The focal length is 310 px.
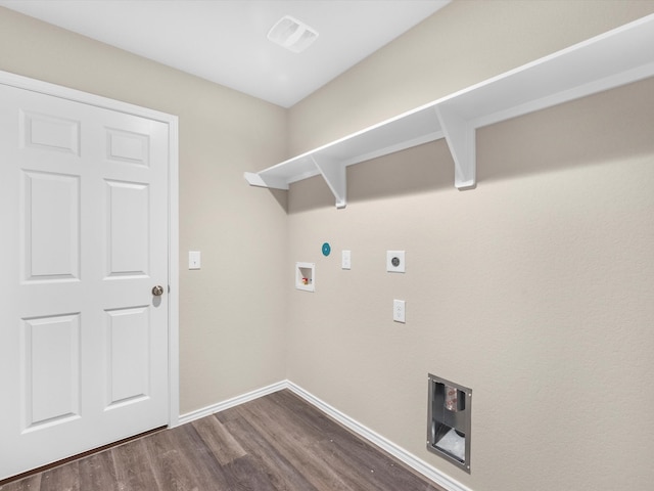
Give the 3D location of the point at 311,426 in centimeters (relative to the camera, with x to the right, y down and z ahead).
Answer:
(-10, 119, 207)

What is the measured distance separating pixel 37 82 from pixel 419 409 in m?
2.64

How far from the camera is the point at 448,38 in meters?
1.56

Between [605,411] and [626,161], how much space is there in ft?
2.85

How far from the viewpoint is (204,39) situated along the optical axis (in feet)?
5.99

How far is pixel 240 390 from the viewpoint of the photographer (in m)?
2.39

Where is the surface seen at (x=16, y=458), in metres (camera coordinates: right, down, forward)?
(-1.58, 1.08, 1.60)

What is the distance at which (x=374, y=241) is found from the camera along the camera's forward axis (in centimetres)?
190

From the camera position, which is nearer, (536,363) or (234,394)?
(536,363)

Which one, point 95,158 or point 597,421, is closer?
point 597,421

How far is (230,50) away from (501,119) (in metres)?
1.59

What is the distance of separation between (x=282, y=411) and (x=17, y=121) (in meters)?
2.31

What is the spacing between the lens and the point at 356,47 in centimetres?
189

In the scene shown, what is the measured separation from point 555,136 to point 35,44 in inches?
100

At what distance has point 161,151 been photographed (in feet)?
6.66

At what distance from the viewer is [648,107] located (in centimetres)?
102

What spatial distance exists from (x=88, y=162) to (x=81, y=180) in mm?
113

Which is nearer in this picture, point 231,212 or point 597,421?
point 597,421

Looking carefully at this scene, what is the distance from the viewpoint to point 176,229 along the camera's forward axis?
208cm

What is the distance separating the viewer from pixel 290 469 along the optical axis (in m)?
1.68

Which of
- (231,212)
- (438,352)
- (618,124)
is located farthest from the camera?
(231,212)

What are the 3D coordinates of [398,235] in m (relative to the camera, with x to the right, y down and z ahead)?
(0.40, -0.05, 1.77)

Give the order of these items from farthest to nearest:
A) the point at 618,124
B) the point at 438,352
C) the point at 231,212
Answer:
the point at 231,212 → the point at 438,352 → the point at 618,124
